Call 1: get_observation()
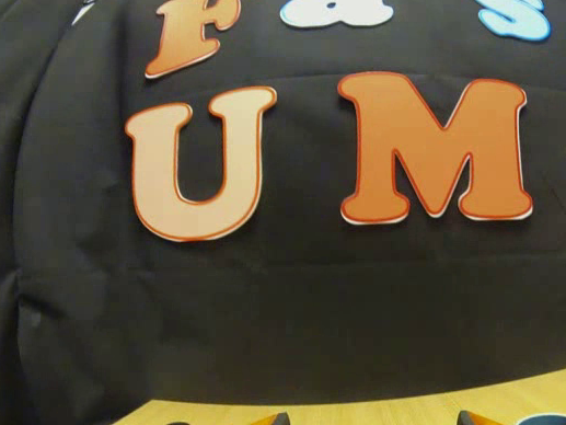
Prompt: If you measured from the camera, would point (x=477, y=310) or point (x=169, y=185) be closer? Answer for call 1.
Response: point (x=477, y=310)

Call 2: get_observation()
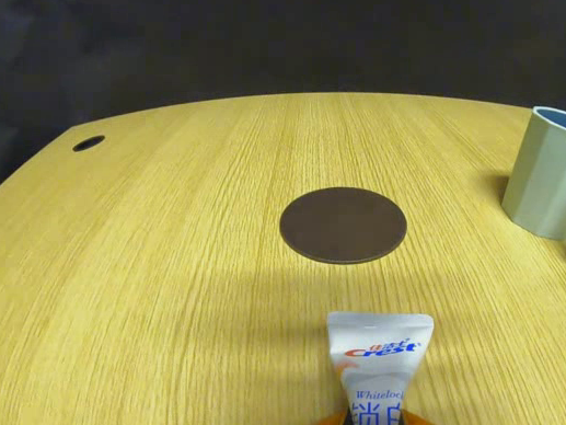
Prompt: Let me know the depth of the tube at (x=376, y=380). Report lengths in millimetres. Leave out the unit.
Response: 122

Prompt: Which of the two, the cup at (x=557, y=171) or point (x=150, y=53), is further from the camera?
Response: point (x=150, y=53)

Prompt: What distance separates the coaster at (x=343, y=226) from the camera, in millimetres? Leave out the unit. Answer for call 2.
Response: 242

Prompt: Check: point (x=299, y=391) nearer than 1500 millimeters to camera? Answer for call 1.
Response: yes

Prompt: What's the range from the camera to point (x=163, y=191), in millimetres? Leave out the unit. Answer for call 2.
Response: 315

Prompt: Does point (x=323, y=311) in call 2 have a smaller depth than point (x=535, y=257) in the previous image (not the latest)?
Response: yes

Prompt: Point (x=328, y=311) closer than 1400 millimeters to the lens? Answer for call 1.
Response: yes

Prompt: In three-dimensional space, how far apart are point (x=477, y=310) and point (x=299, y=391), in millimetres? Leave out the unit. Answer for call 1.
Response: 424

